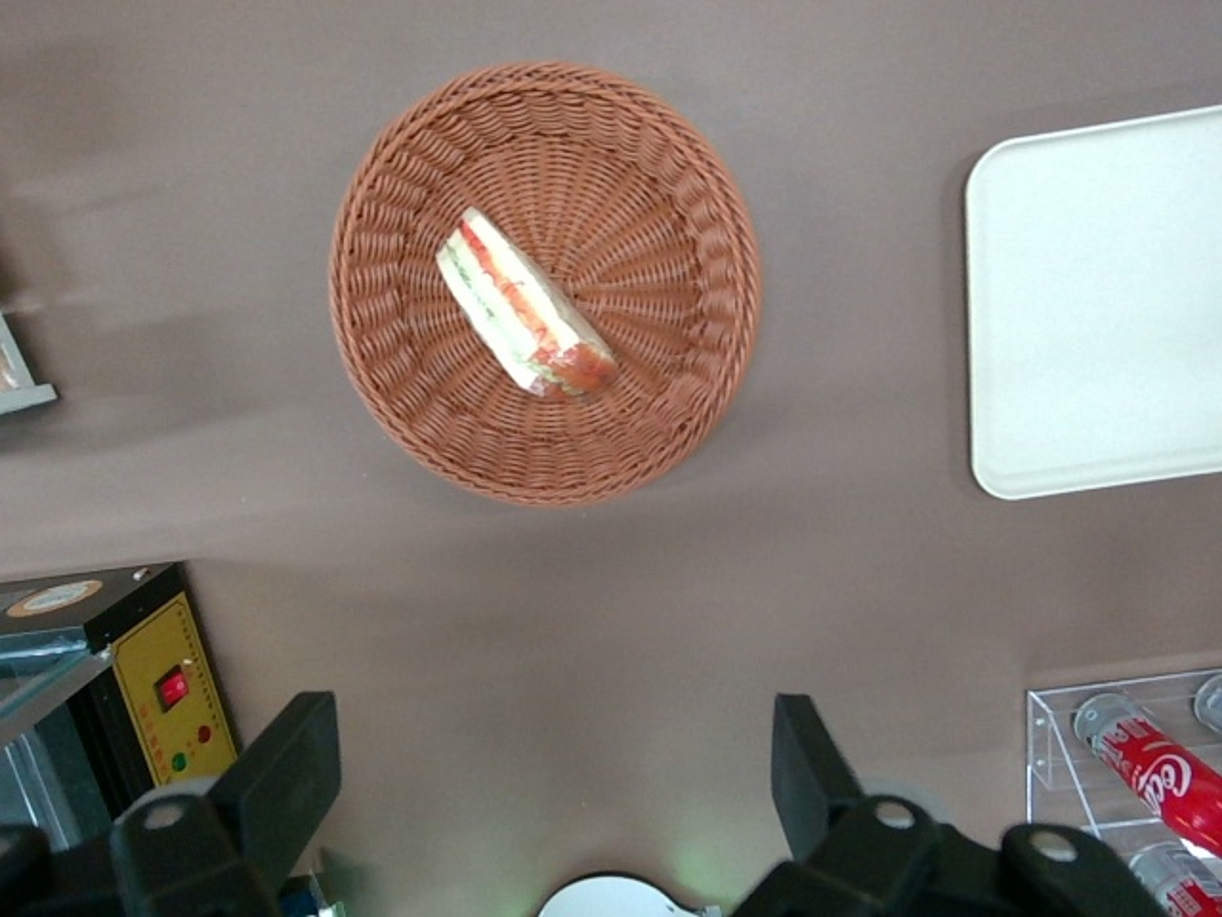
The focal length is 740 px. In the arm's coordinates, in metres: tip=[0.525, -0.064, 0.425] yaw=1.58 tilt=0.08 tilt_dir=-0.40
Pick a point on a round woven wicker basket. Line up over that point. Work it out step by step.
Round woven wicker basket: pixel (403, 180)
Spot straight below the gripper: (613, 409)
Gap right in the picture ≈ -0.140 m
Gap up in the picture ≈ 0.163 m
Picture right, in the arm's axes = (cos(yaw), sin(yaw)) = (cos(1.58), sin(1.58)) = (-0.009, 1.000)
Picture up, in the arm's axes = (-sin(yaw), cos(yaw)) = (-1.000, -0.009)
Move = gap right × picture right + gap up × picture up = -0.140 × (-0.009, 1.000) + 0.163 × (-1.000, -0.009) = (-0.162, -0.141) m
Goal = tip + move = (0.525, -0.064) + (-0.162, -0.141) = (0.363, -0.205) m
Length of the move = √((-0.162)² + (-0.141)²) = 0.215 m
Lined up already (within 0.02 m)? 0.215 ≥ 0.02, so no
